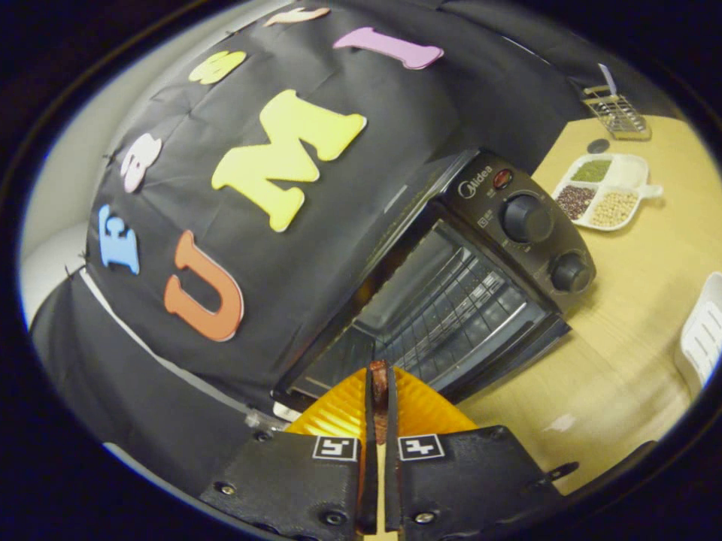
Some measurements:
Determine whether the spot at (x=266, y=182) is located at a distance greater than 0.2 m from the camera.
Yes.
Find the distance between the spot at (x=394, y=309) and the camera. (in metres)
0.422
what is distance of the spot at (x=277, y=258) to the camera
(in metres)
0.552
